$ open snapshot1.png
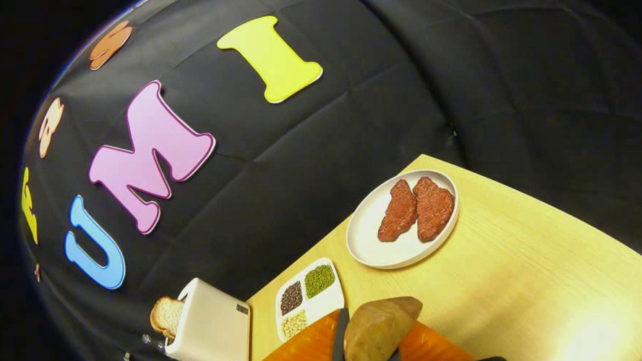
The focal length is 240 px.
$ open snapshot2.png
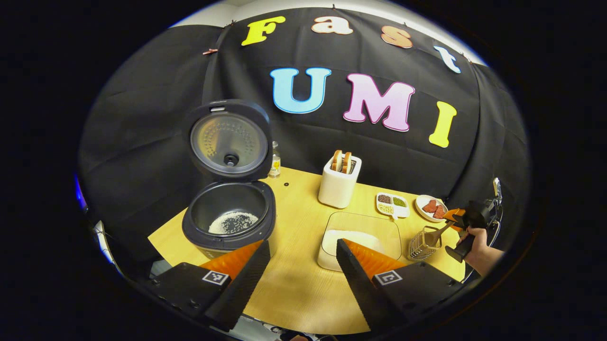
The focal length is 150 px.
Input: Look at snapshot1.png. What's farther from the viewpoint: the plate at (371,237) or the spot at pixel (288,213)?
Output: the spot at pixel (288,213)
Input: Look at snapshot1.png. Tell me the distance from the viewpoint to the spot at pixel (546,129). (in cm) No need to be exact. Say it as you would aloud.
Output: forty centimetres
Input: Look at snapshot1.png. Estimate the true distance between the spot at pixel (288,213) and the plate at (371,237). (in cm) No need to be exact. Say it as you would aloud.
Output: twenty-eight centimetres
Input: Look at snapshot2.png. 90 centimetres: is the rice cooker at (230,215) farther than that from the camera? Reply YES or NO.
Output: NO
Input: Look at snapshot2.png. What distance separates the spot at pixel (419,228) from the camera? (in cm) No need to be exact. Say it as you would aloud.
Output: forty-three centimetres
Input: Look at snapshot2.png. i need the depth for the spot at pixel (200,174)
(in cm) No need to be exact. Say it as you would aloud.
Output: ninety-one centimetres
